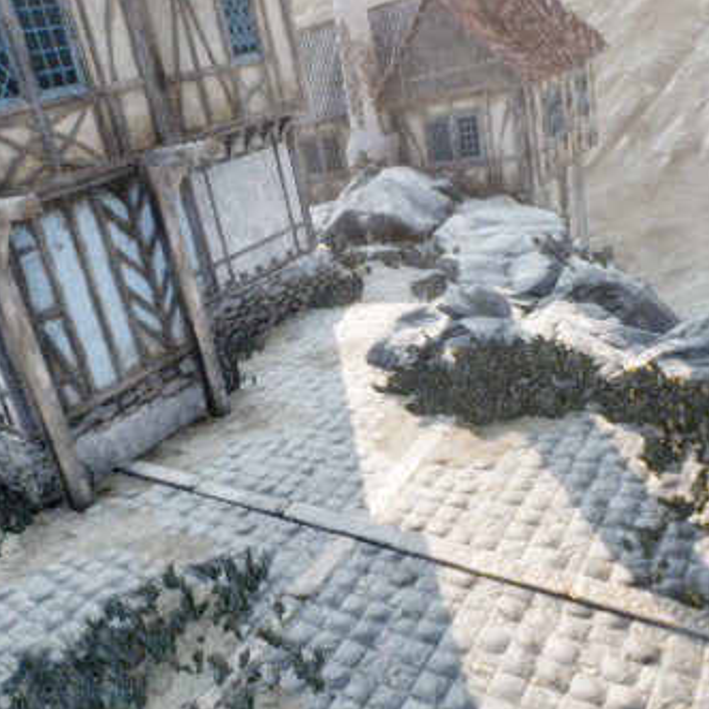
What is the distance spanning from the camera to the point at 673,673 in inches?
216

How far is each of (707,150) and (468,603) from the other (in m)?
41.2

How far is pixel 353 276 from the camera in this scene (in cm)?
1523

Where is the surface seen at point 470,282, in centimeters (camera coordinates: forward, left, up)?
(1316, -205, 137)

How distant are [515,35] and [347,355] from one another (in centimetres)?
1285

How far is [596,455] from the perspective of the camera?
318 inches

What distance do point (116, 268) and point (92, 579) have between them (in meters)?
4.16

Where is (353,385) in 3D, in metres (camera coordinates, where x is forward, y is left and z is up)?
(10.73, 0.10, -0.45)

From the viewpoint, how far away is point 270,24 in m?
12.4

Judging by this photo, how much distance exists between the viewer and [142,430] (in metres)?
9.81

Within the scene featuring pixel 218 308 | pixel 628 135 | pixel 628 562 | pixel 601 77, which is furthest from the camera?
pixel 601 77

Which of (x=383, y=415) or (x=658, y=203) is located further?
(x=658, y=203)

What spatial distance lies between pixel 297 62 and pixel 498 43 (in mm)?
7920

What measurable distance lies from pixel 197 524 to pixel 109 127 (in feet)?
17.4

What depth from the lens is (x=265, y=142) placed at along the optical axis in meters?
13.3

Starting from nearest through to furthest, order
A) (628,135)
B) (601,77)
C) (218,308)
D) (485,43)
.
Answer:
(218,308), (485,43), (628,135), (601,77)

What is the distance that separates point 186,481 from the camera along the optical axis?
880 cm

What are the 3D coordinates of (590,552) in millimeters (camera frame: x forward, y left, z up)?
(6738, -2063, -1769)

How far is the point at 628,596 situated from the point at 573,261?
8.46 m

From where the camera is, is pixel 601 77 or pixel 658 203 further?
pixel 601 77

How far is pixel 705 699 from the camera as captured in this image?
5.28 metres

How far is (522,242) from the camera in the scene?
1469cm

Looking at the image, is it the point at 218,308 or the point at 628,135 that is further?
the point at 628,135
